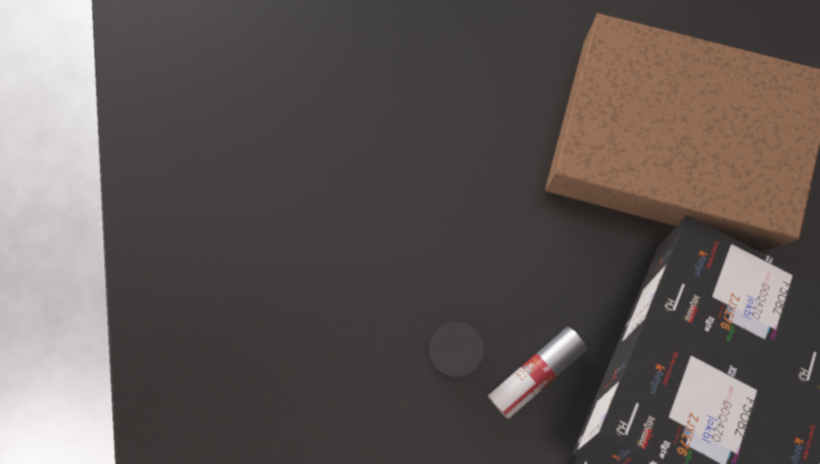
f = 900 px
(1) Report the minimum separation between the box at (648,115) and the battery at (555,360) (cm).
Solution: 8.1
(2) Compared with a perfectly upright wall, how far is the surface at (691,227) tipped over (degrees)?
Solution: 67
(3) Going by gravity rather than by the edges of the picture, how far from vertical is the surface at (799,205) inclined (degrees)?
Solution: 89
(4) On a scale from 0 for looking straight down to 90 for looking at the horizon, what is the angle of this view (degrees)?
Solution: 9
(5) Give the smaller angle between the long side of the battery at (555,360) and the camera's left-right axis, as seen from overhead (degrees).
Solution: 40
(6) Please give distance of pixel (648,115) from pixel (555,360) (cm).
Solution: 15.5
